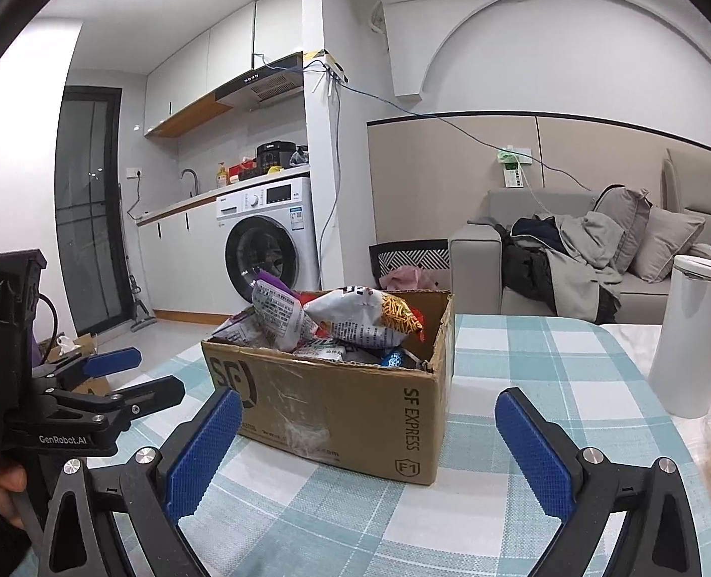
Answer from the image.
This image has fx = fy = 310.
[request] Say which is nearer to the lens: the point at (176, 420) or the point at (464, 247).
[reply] It's the point at (176, 420).
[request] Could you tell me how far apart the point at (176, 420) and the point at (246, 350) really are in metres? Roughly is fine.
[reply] Best guess: 0.2 m.
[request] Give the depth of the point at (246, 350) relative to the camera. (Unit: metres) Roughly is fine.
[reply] About 0.2 m.
